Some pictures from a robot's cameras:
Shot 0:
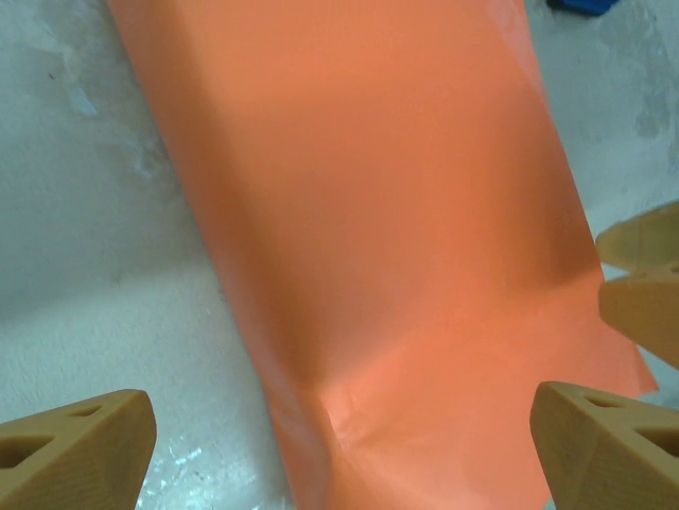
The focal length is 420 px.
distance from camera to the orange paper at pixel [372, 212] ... 13.5 centimetres.
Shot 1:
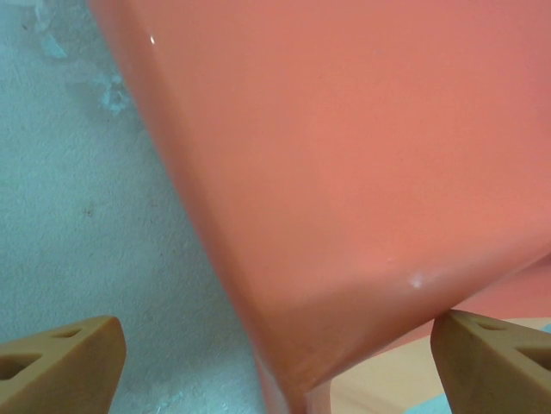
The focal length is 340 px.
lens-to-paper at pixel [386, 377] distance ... 14.3 centimetres.
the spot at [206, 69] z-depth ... 9.4 centimetres.
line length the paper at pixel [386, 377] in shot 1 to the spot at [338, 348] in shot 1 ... 7.5 centimetres.
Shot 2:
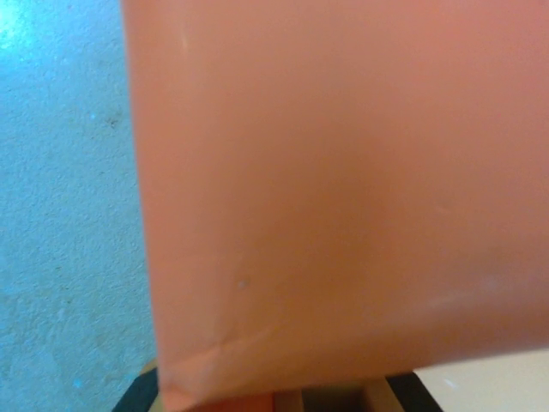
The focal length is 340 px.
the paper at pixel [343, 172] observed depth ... 9.1 centimetres.
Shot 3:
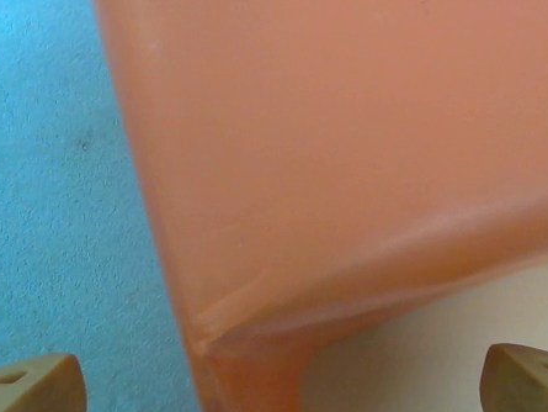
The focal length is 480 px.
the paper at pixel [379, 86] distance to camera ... 14.1 centimetres.
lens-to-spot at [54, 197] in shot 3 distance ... 13.7 centimetres.
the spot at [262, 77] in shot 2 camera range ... 9.5 centimetres.
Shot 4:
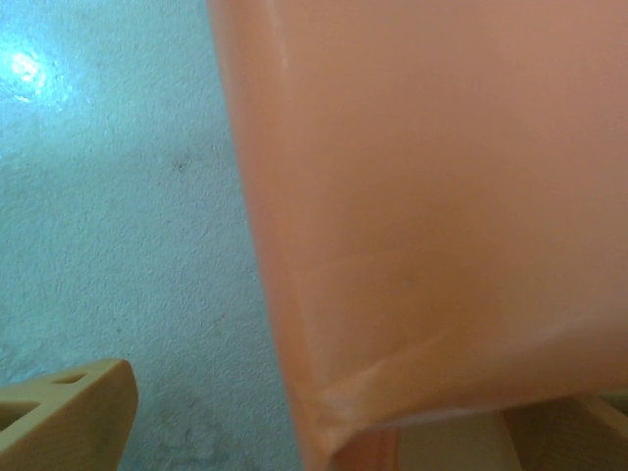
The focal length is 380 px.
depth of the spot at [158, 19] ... 12.0 centimetres.
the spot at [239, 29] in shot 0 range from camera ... 11.9 centimetres.
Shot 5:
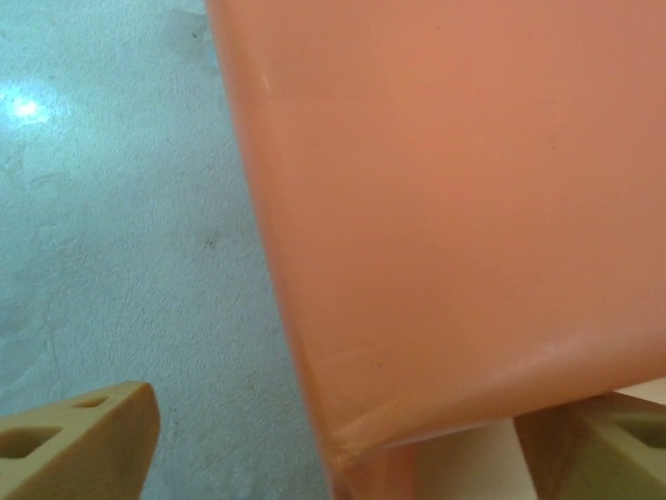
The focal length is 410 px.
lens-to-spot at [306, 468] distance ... 12.1 centimetres.
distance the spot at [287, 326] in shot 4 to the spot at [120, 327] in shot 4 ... 4.6 centimetres.
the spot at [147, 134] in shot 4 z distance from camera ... 11.3 centimetres.
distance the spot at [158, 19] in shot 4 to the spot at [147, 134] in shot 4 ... 3.9 centimetres.
